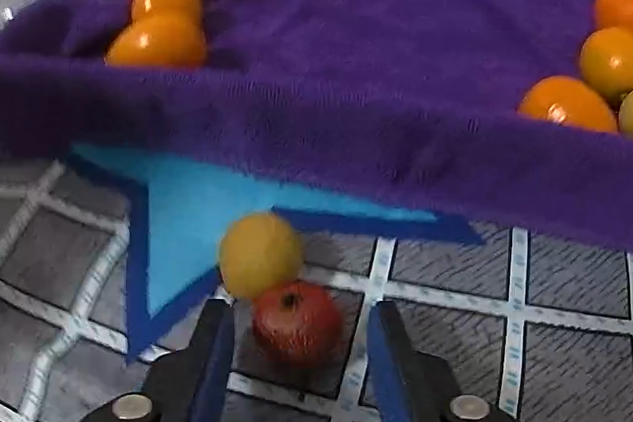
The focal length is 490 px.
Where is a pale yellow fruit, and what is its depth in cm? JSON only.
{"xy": [261, 250], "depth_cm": 13.1}
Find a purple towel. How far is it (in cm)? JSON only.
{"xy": [380, 70], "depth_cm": 19.7}
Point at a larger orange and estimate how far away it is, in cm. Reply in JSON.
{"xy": [557, 99], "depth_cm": 14.5}
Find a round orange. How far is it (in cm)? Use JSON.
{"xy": [632, 5], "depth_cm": 17.6}
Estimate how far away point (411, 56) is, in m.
0.20
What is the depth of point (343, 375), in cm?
12.5
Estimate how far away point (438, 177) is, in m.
0.14
